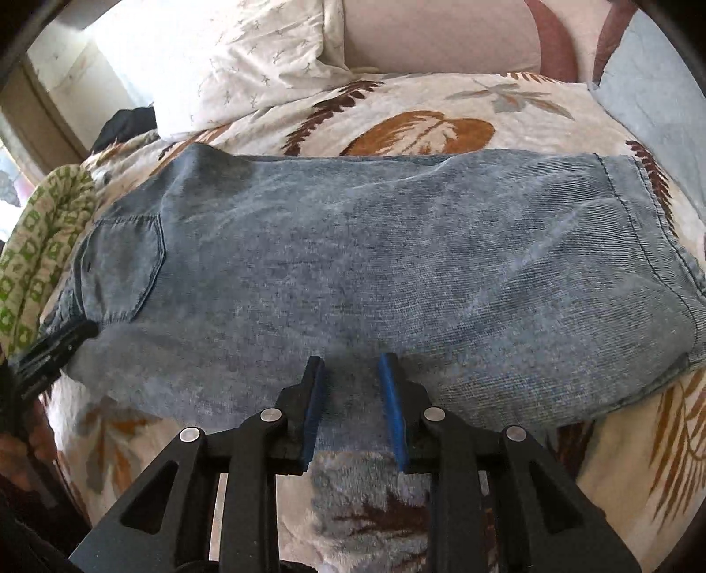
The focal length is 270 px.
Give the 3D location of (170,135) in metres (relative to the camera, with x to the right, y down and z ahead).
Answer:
(-0.337, -0.299, 0.360)

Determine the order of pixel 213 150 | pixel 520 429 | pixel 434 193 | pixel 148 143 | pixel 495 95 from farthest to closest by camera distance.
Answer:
pixel 148 143, pixel 495 95, pixel 213 150, pixel 434 193, pixel 520 429

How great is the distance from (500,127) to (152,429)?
14.29 inches

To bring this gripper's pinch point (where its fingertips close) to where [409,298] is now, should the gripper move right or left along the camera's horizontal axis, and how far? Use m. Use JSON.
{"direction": "right", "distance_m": 0.026}

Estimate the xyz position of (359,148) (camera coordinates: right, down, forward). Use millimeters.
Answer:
(8, -125, 209)

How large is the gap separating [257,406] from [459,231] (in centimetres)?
13.1

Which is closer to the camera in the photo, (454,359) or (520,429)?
(520,429)

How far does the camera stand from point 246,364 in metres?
0.124

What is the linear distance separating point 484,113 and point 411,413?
0.927ft

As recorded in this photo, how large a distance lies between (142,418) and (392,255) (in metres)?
0.188

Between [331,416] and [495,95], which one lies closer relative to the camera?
[331,416]

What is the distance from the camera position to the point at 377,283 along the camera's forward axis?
0.131 meters

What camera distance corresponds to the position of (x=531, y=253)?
0.113m

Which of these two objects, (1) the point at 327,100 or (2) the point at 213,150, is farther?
(1) the point at 327,100

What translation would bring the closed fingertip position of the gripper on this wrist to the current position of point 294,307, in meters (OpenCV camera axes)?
(-0.030, -0.030, 0.005)

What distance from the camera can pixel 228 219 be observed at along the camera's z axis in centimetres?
16.7

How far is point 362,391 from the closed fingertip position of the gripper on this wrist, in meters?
0.022

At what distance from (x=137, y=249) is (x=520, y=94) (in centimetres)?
45.8

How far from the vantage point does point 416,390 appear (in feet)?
0.297

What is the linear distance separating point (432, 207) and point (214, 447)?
0.493 feet

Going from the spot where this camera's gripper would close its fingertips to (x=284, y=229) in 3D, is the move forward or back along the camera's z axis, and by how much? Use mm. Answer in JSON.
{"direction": "forward", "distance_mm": 25}

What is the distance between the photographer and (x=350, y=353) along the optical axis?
118mm

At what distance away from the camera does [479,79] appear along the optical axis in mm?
266

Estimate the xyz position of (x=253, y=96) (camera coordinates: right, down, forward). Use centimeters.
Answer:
(-14.7, -30.0, 31.1)

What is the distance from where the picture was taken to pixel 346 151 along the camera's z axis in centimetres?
21.1

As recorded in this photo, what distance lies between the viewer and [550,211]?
117 mm

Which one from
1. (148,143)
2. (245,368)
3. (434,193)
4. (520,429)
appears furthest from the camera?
(148,143)
